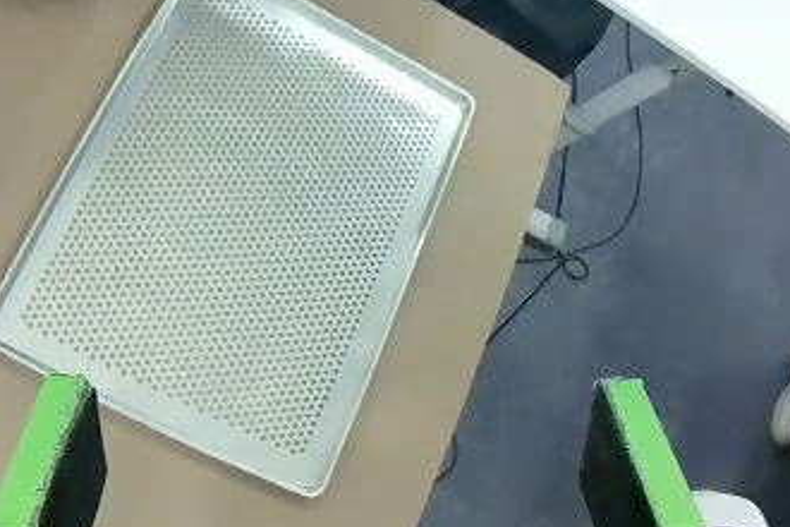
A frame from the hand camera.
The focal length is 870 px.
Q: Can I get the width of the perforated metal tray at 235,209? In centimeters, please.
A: 30.8
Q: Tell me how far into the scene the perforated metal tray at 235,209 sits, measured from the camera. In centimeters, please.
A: 73.6
